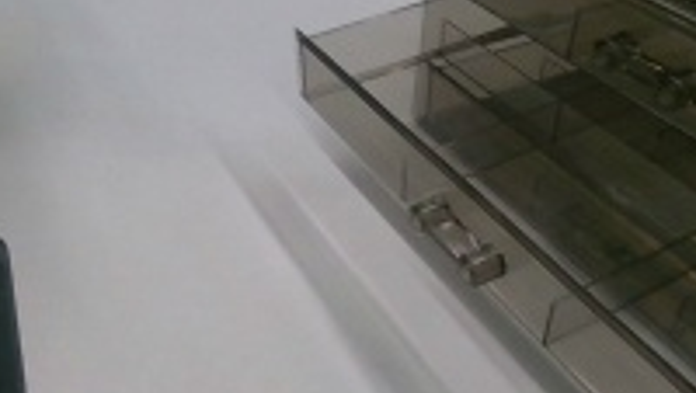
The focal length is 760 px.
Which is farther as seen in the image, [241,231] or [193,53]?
[193,53]

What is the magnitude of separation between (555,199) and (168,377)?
14.9cm

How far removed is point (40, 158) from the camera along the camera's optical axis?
0.328 m

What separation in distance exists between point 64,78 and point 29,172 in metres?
0.080

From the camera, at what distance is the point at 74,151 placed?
0.334 metres

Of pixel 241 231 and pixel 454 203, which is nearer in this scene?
pixel 454 203

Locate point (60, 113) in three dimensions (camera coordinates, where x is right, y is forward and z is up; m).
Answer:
(-0.139, 0.357, 0.040)

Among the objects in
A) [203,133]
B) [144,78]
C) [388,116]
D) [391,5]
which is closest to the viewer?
[388,116]

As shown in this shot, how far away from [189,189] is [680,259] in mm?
187

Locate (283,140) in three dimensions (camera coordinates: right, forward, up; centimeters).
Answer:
(-3.0, 34.5, 2.5)

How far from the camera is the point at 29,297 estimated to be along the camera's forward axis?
0.262 m

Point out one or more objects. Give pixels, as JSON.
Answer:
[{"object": "pulled-out drawer", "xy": [544, 231]}]

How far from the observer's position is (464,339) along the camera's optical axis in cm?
25.7

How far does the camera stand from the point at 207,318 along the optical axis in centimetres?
26.0

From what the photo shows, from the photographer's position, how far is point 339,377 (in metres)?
0.242

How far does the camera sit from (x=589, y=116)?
0.846 ft

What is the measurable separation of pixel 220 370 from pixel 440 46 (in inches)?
6.44

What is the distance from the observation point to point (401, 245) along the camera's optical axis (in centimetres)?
29.3
